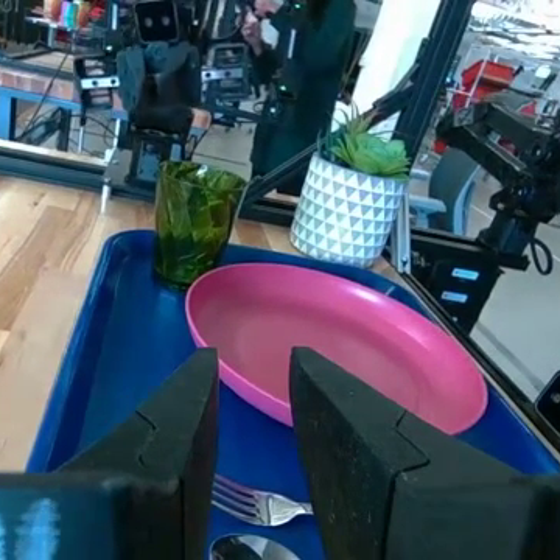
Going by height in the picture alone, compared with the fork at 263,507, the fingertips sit higher.
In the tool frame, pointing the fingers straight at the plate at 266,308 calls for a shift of 1.6 inches right and 5.3 inches down.
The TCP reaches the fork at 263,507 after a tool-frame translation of 0.7 inches right, 6.6 inches down and 5.3 inches forward.
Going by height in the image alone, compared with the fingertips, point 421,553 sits lower.
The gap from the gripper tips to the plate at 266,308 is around 15.1 inches.
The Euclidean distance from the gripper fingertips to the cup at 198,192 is 15.1 inches.
